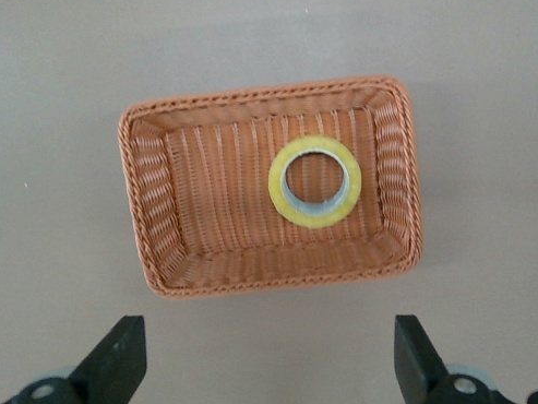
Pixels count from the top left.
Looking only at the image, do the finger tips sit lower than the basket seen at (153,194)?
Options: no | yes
yes
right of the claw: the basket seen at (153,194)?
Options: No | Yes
No
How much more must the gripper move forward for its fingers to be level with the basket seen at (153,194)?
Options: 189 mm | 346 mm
346 mm
